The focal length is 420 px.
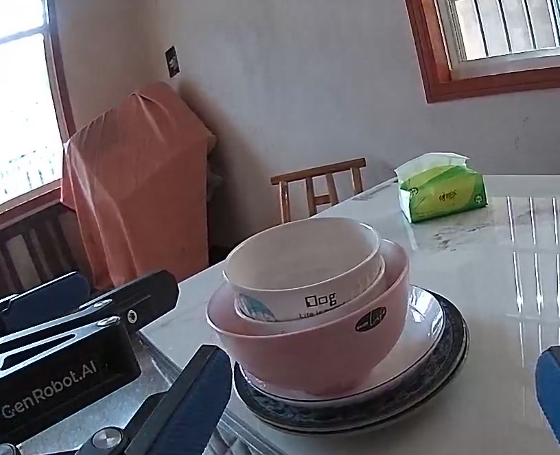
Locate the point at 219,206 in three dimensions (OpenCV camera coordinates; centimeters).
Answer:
(-41.5, -14.2, 284.5)

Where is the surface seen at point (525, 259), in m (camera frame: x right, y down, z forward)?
(0.280, 0.037, 0.427)

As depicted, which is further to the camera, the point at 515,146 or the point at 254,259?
the point at 515,146

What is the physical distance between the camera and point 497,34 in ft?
4.33

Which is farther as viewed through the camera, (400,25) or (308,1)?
(308,1)

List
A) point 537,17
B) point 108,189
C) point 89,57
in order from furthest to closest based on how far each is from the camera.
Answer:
1. point 89,57
2. point 108,189
3. point 537,17

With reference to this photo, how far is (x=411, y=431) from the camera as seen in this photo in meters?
0.26

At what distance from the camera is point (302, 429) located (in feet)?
0.85

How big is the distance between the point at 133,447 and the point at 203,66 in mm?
2630

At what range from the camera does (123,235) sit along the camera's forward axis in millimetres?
2242

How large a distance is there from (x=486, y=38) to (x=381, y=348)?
60.62 inches

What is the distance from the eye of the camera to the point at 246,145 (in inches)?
93.68

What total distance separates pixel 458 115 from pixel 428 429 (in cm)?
133.4

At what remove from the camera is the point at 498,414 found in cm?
23.7

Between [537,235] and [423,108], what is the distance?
1092 millimetres

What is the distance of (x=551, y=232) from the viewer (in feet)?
1.52

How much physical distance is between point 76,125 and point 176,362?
280.6cm

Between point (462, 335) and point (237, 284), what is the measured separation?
0.17 metres

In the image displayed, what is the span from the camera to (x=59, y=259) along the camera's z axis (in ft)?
8.48

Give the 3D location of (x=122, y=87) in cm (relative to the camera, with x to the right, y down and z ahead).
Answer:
(-122.7, -102.1, 290.8)

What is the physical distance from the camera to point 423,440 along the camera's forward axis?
9.60 inches

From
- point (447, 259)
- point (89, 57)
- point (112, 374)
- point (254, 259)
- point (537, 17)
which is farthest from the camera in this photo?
point (89, 57)

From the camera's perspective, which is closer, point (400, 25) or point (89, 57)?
point (400, 25)
